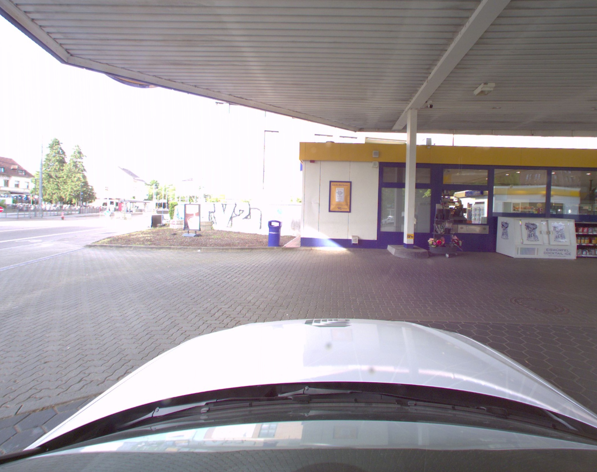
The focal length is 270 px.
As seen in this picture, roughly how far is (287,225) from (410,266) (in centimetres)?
867

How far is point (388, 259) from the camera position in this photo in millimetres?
7528

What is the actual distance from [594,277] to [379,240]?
5286mm

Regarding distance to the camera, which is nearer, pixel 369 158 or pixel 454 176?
pixel 369 158

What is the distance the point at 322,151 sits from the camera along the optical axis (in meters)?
9.07

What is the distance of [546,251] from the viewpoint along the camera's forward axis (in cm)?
761

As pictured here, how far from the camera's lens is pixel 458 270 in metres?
6.28

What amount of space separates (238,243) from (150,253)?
287 cm

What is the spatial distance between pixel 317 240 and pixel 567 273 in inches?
264

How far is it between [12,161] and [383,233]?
104m

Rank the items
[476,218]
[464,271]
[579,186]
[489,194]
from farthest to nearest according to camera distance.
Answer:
[579,186] → [476,218] → [489,194] → [464,271]

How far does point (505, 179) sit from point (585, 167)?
132 inches

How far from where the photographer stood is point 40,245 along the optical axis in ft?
44.1

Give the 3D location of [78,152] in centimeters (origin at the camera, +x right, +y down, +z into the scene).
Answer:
(-5139, -1981, 6880)

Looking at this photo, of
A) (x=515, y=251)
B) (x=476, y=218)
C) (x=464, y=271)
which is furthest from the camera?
(x=476, y=218)

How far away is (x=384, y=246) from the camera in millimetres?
9152

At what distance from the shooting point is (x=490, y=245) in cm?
870

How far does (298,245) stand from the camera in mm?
9591

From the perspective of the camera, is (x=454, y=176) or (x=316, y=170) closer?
(x=316, y=170)

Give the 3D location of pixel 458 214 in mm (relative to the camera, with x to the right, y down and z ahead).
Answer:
(6340, -826, 10192)

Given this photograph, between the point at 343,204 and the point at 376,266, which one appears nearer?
the point at 376,266

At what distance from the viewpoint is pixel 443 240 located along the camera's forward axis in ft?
29.2

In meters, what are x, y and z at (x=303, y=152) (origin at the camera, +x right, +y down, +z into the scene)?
(0.22, -2.78, 9.11)
